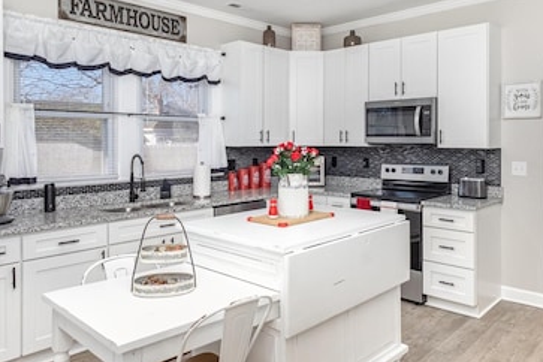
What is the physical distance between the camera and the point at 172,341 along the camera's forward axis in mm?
1737

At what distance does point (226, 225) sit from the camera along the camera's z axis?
8.58 feet

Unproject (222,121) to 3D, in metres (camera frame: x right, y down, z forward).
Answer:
(-0.48, -0.60, 4.69)

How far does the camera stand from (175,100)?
14.6 ft

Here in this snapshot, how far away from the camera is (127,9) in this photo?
158 inches

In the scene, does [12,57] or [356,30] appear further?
[356,30]

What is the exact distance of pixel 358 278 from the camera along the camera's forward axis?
240 cm

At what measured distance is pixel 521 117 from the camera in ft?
12.5

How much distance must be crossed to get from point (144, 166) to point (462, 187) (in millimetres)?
2873

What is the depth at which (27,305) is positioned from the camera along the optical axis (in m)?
3.05

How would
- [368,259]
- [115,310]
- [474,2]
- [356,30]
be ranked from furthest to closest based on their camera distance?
[356,30]
[474,2]
[368,259]
[115,310]

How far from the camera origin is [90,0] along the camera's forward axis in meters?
3.78

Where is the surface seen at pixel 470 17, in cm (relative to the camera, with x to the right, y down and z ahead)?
(184, -151, 404)

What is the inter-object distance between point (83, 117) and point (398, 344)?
295 cm

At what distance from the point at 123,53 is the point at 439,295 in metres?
3.34

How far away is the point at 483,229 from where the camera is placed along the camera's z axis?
12.3 ft

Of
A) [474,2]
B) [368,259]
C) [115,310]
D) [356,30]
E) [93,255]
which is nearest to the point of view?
[115,310]

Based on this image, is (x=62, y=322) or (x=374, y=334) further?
(x=374, y=334)

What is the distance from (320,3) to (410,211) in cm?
214

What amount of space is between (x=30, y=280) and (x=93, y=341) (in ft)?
4.93

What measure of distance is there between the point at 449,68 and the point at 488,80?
366 mm

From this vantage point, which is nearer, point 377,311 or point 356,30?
point 377,311

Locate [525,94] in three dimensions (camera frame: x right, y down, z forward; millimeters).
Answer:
(2176, -734, 3753)
